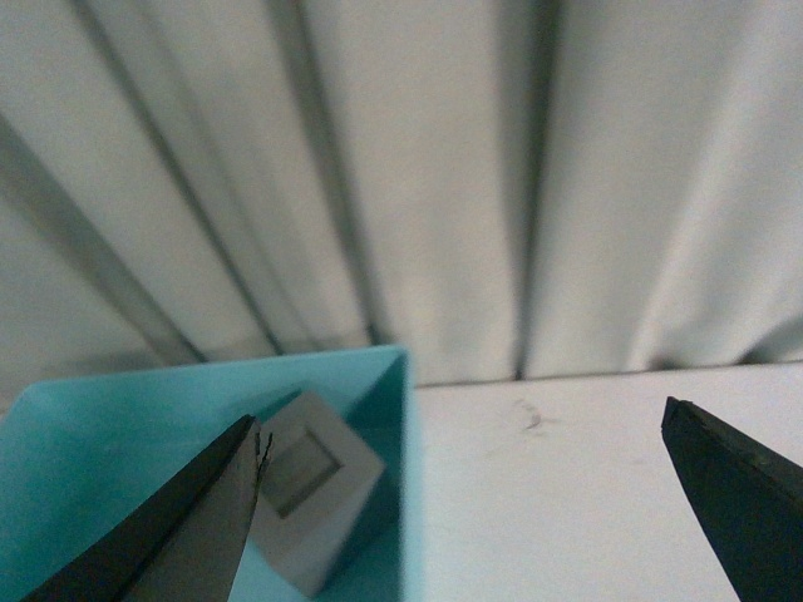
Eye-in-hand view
**Current distance from fingertips to the boxed cube at x=315, y=503?
1: 156 mm
2: 394 mm
3: 248 mm**
3

